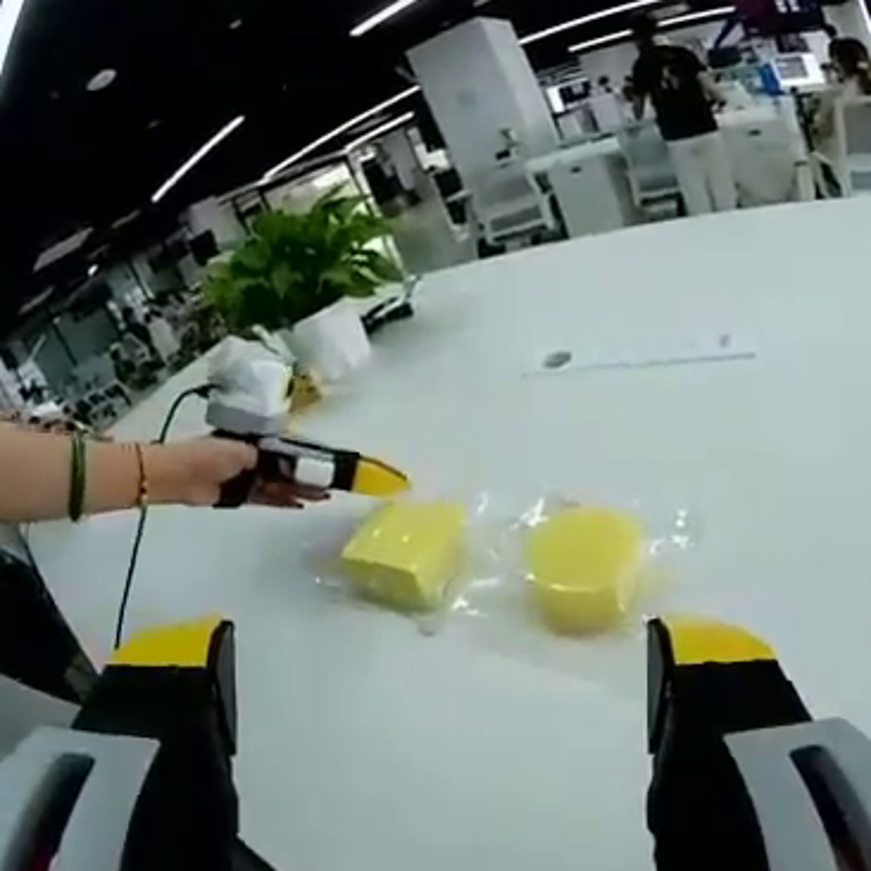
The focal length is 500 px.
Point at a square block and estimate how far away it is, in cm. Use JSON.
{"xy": [405, 550], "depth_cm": 37.4}
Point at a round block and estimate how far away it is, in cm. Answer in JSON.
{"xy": [584, 565], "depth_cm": 29.5}
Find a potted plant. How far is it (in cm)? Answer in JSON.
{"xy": [298, 267], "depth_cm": 81.5}
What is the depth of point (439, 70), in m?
4.582
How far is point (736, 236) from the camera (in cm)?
75.0
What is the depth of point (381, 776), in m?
0.250
